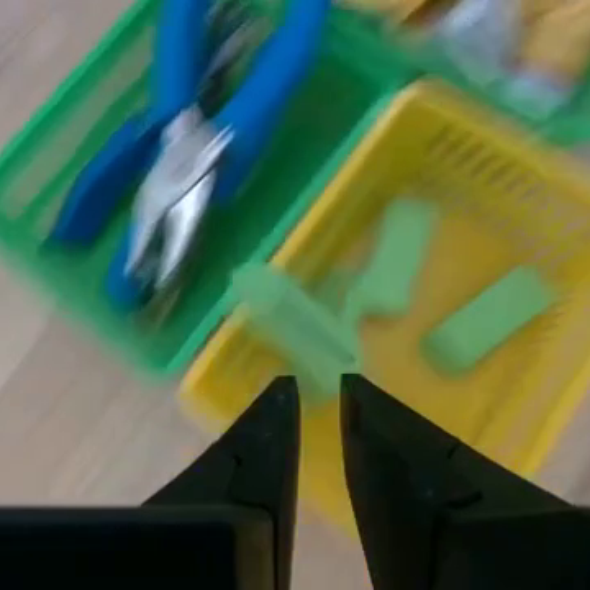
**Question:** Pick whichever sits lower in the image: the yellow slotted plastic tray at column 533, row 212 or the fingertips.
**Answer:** the fingertips

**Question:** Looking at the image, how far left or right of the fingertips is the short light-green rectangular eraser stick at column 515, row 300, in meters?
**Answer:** 0.097 meters right

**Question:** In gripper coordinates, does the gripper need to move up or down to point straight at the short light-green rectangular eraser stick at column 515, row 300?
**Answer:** down

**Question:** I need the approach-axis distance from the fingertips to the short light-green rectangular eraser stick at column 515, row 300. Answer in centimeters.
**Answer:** 11.6 centimeters

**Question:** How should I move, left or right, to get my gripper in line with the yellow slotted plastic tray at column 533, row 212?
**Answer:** right

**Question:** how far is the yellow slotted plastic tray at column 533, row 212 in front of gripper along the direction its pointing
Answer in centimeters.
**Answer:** 12.0 centimeters

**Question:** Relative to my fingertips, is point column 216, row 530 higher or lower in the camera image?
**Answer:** lower

